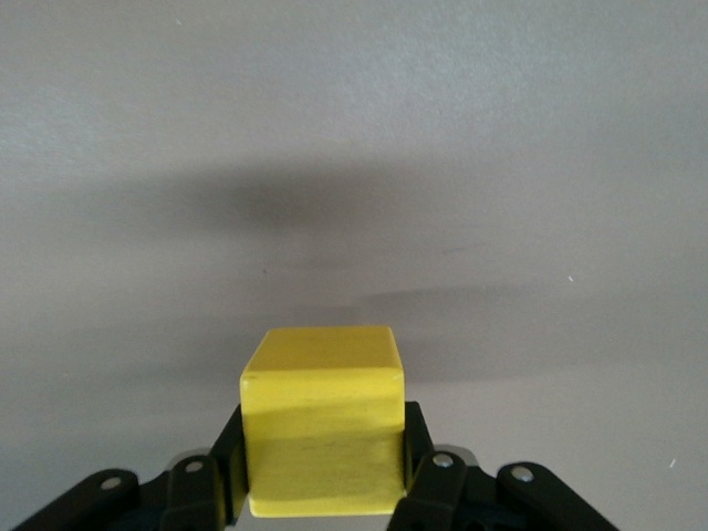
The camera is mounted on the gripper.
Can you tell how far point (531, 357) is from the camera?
about 22 centimeters

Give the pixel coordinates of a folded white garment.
folded white garment not found

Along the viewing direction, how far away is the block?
about 13 centimeters

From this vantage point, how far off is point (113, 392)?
about 23 centimeters

